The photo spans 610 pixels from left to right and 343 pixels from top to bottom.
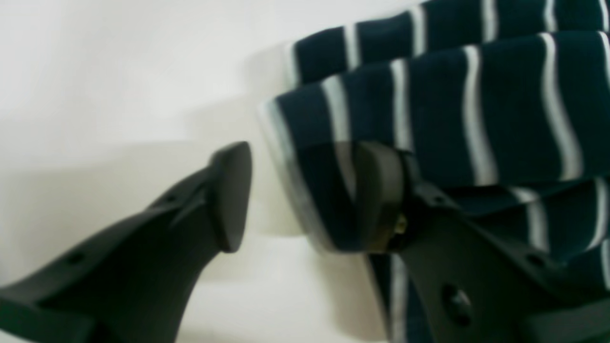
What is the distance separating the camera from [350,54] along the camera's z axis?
0.130 meters

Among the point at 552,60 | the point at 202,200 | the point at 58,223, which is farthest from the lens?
the point at 58,223

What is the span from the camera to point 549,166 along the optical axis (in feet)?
0.402

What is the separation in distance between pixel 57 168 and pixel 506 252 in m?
0.236

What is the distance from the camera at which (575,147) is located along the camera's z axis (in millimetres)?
120

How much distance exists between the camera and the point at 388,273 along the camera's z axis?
0.460 ft

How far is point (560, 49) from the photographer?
0.116 m

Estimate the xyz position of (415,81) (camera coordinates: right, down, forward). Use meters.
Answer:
(0.051, -0.045, 0.125)

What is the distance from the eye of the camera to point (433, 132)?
0.117m

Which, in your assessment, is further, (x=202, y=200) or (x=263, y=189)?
(x=263, y=189)

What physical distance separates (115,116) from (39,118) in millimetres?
58

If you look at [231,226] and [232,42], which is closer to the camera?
[231,226]

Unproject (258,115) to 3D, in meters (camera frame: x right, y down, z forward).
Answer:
(-0.028, -0.032, 0.140)

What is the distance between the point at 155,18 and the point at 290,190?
120 millimetres

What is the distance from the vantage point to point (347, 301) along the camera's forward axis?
0.490 feet

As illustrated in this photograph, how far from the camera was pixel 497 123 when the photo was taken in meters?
0.118

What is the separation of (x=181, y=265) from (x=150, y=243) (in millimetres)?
14

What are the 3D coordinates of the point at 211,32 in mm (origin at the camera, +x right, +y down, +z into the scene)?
(-52, -75, 137)

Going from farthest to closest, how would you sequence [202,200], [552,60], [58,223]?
1. [58,223]
2. [552,60]
3. [202,200]

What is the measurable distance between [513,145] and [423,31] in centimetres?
6.9

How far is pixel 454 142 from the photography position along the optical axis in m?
0.116

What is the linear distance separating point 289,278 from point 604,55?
0.625ft

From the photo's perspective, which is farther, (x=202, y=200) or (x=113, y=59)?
(x=113, y=59)
